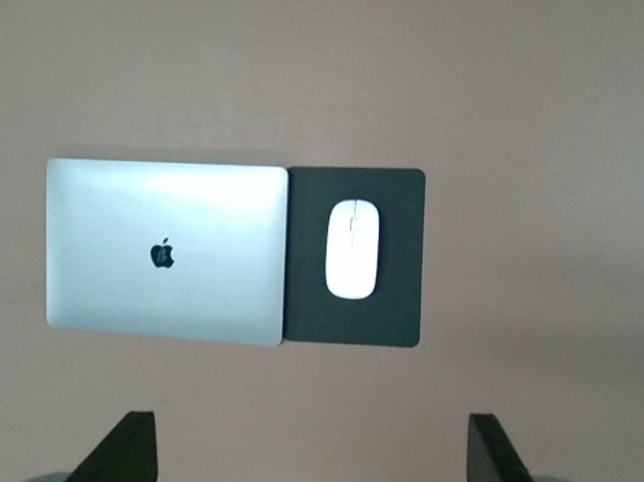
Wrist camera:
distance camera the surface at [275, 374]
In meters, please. Approximately 0.646 meters.
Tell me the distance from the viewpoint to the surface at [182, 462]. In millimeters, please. 673 millimeters from the camera.
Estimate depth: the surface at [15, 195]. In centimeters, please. The depth is 67.9 centimeters.
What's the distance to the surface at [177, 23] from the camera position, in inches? It's 24.9 inches away.
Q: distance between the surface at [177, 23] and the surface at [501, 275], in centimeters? It's about 48.0 centimeters.
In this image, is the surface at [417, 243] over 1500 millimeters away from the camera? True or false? false
